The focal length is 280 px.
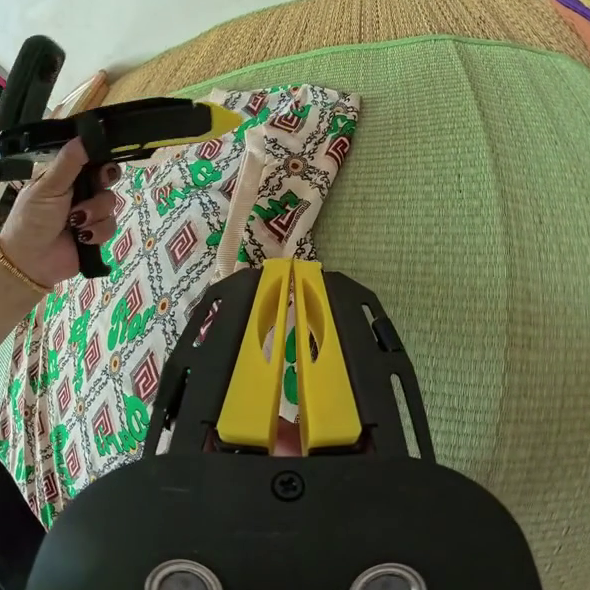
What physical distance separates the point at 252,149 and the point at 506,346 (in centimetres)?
30.1

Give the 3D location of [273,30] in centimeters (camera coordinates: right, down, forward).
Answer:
(-3.8, -48.2, 36.9)

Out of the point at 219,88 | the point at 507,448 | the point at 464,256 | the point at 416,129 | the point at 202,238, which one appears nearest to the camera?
the point at 507,448

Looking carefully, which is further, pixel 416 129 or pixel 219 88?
pixel 219 88

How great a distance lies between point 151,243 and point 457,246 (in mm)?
314

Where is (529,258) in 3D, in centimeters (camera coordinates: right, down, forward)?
(17.4, -2.3, 16.3)

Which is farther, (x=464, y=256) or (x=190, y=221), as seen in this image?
(x=190, y=221)

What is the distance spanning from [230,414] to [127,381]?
251 millimetres

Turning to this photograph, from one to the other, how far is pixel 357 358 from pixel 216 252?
212mm

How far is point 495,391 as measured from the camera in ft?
0.500

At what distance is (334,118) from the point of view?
0.818ft

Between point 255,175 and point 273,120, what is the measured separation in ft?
0.267

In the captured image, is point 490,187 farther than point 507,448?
Yes

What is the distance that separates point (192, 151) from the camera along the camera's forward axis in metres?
0.326

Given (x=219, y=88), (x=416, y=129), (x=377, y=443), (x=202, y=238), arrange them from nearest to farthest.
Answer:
(x=377, y=443) < (x=416, y=129) < (x=202, y=238) < (x=219, y=88)

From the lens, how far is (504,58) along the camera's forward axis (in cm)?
20.3

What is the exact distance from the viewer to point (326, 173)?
235mm

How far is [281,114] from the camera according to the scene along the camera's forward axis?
281mm

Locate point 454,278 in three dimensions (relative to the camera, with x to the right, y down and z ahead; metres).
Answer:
(0.114, -0.010, 0.182)

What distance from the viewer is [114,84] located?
24.73 inches

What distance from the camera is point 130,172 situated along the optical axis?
0.373 m

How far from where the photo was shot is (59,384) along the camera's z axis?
0.980 feet

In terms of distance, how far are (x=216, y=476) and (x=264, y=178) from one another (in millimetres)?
263
